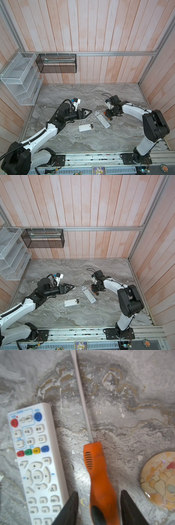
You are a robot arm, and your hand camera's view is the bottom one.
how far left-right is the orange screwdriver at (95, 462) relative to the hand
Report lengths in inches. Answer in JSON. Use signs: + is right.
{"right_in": -0.1}
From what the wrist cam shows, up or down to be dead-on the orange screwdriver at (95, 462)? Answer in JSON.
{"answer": "up"}
